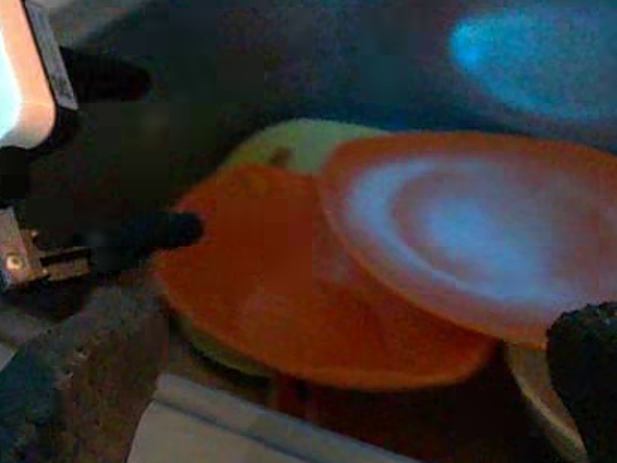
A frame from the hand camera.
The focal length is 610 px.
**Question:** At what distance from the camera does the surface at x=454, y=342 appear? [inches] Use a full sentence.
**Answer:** The range from the camera to the surface at x=454, y=342 is 10.9 in.

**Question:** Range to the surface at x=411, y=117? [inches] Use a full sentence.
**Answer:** In this image, the depth of the surface at x=411, y=117 is roughly 17.8 in.

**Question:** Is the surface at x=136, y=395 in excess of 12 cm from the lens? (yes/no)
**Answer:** No

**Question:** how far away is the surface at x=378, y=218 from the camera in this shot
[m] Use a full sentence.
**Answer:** Seen from the camera, the surface at x=378, y=218 lies at a depth of 0.335 m.

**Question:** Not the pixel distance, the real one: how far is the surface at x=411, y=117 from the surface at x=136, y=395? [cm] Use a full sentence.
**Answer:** The segment joining the surface at x=411, y=117 and the surface at x=136, y=395 has a length of 39.3 cm.

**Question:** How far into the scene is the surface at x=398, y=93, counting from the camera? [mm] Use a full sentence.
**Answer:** In camera coordinates, the surface at x=398, y=93 has a depth of 448 mm.

